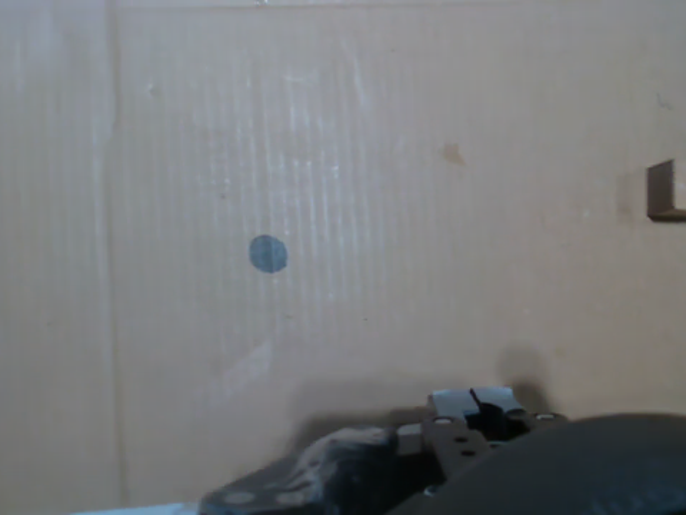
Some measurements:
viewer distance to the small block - 360 millimeters
